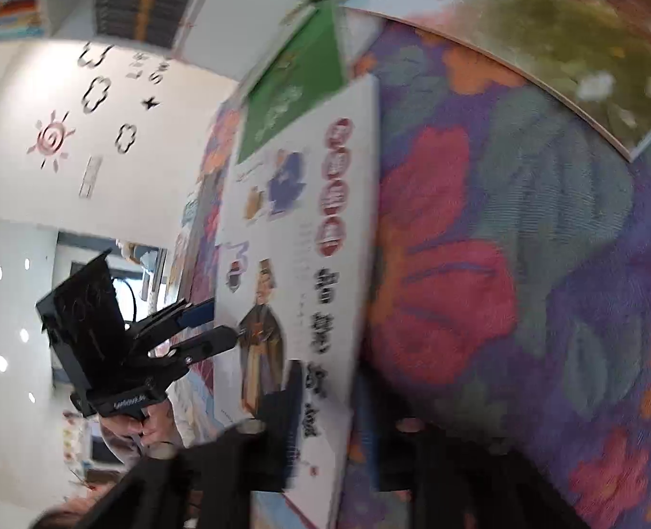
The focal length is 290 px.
Q: What's the depth to the surface at <160, 435> in cm? Answer in a sentence.
A: The surface at <160, 435> has a depth from the camera of 21.4 cm.
Q: Depth estimate for the surface at <137, 209>, please. (in cm) Answer in a sentence.
A: The range from the camera to the surface at <137, 209> is 140.2 cm.
Q: Depth of the surface at <384, 241> from the viewer in cm? Answer in a sentence.
A: The picture puts the surface at <384, 241> at a depth of 11.1 cm.
Q: Give the depth of the surface at <448, 56> relative to the camera. (in cm) Answer in a sentence.
A: From the viewpoint of this photo, the surface at <448, 56> is 9.7 cm away.
Q: Estimate the camera's range to the surface at <319, 81>. (in cm) Answer in a sentence.
A: The surface at <319, 81> appears at a camera distance of 18.1 cm.
Q: Depth reading at the surface at <468, 158> in cm? Answer in a sentence.
A: The scene depth at the surface at <468, 158> is 8.6 cm.
